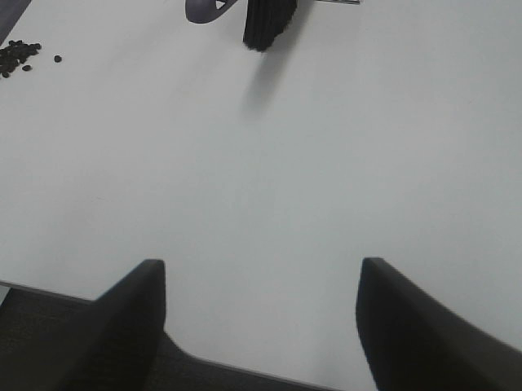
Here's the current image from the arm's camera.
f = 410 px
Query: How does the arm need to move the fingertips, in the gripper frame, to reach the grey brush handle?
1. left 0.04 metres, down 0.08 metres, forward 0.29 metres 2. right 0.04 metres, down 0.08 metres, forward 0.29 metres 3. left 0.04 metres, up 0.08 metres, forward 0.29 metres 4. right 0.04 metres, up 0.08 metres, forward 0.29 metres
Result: 3. left 0.04 metres, up 0.08 metres, forward 0.29 metres
